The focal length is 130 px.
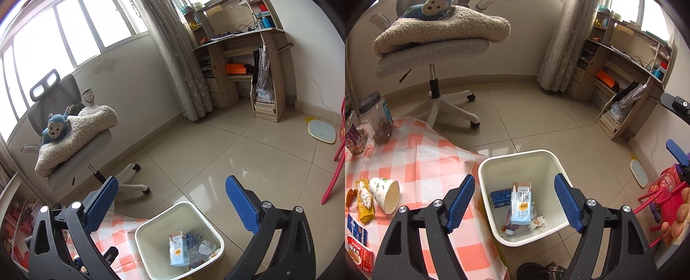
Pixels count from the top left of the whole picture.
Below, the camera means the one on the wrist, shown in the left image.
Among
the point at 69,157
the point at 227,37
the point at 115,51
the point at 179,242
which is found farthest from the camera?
the point at 115,51

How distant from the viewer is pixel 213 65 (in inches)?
43.48

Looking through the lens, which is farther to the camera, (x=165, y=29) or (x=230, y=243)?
(x=165, y=29)

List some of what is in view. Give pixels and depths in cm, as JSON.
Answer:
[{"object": "carton", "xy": [177, 247], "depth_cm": 31.4}, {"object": "bin", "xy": [140, 235], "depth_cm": 35.8}]

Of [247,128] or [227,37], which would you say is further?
[247,128]

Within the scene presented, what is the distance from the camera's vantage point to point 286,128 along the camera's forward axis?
73.0 centimetres

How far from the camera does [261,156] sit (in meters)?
0.692

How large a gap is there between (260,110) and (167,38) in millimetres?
1015

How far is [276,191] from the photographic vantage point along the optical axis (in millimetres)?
484

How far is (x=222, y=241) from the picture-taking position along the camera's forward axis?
0.241 meters

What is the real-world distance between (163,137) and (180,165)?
0.540 m

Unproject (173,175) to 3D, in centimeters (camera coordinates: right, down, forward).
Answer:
(0.1, 24.1, 91.3)

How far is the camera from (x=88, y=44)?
0.869 metres

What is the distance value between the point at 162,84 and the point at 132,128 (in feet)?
1.874

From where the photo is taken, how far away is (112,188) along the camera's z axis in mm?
94

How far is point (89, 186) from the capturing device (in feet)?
4.058

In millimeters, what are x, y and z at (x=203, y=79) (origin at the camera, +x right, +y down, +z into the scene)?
(302, -619, 1209)

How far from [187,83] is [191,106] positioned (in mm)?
231
